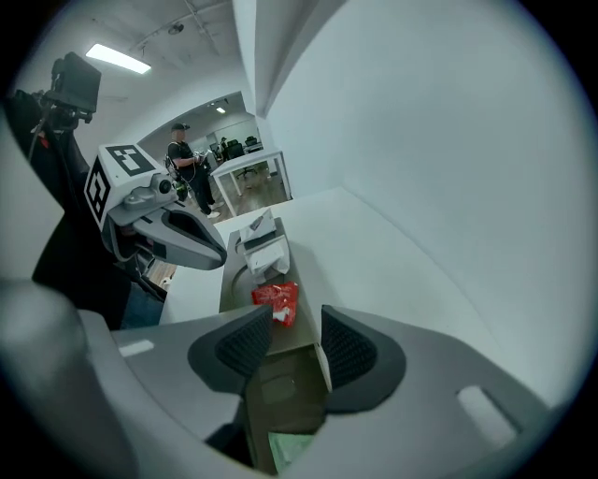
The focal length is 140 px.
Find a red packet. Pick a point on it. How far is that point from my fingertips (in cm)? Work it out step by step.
Where the fingertips would meet: at (288, 303), depth: about 10.7 cm
Red packet: at (277, 301), depth: about 15.1 cm
Forward = object depth - fingertip depth = 15.1 - 10.7 = 4.4 cm
Right of the fingertips: about -1.6 cm
Down from the fingertips: about 2.0 cm
Total distance = sqrt(forward^2 + right^2 + down^2) = sqrt(4.4^2 + (-1.6)^2 + 2.0^2) = 5.1 cm
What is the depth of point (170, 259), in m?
0.12
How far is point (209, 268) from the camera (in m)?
0.14
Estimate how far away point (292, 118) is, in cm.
79.7
